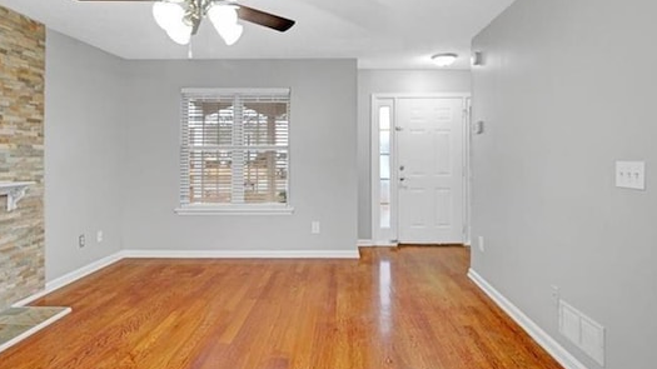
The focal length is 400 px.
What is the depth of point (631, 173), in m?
1.80
